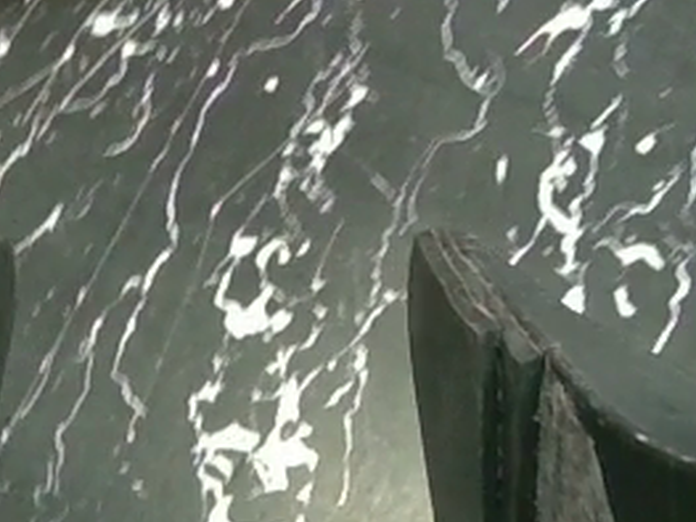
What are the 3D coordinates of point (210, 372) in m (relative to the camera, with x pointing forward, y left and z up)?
(0.396, 0.052, -0.041)

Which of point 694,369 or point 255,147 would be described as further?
point 255,147

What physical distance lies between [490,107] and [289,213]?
0.095 m

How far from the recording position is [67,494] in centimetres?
38.1

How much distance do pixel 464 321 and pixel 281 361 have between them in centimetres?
28.9

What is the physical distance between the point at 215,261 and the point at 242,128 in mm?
59

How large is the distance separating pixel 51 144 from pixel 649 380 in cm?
37.8

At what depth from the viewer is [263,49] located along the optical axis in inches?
17.51

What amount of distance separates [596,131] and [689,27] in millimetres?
66

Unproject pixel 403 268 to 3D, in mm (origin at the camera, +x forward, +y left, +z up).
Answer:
(409, -21, -2)

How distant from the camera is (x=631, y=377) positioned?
0.290ft

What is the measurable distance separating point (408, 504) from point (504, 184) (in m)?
0.129

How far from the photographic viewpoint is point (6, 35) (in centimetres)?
44.9

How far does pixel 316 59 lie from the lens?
0.442 metres

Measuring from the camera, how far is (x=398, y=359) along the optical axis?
0.397 metres

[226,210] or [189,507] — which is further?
[226,210]

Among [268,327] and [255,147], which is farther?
[255,147]

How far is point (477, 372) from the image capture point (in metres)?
0.106

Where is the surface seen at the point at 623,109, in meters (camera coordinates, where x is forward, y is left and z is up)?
(0.432, -0.112, 0.062)

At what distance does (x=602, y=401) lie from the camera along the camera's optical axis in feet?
0.267

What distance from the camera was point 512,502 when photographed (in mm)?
97
